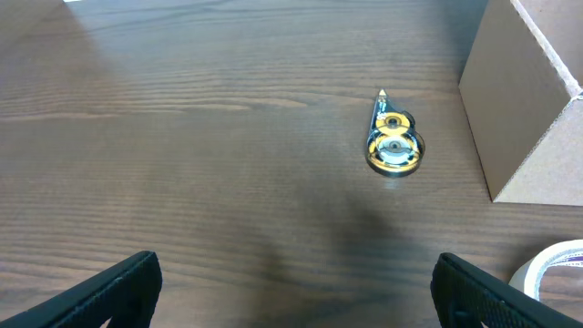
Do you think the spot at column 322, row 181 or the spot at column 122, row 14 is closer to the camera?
spot at column 322, row 181
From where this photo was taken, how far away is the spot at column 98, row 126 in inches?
13.1
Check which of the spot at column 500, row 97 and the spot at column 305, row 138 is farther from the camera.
spot at column 305, row 138
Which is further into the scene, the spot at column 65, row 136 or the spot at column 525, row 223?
spot at column 65, row 136
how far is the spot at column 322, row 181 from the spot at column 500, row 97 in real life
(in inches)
5.6
